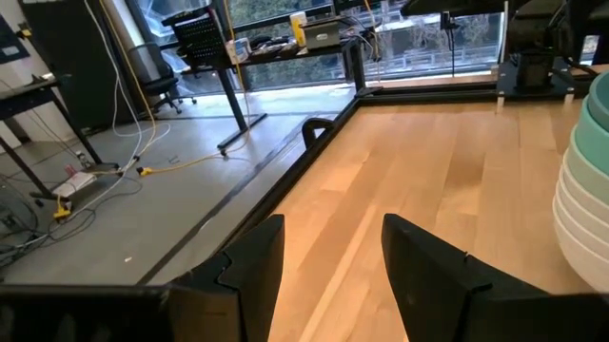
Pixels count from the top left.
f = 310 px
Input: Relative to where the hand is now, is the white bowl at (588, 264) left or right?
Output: From what I can see, right.
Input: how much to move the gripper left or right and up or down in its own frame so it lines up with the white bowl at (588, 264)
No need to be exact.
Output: The gripper should go 21 cm to the right and 9 cm down.
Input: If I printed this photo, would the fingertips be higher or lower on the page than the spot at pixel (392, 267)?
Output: The fingertips are higher in the photo.
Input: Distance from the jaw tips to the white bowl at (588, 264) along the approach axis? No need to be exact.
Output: 10 cm in the pointing direction.
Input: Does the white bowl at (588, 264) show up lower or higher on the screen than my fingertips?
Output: In the frame, the white bowl at (588, 264) appears lower than the fingertips.
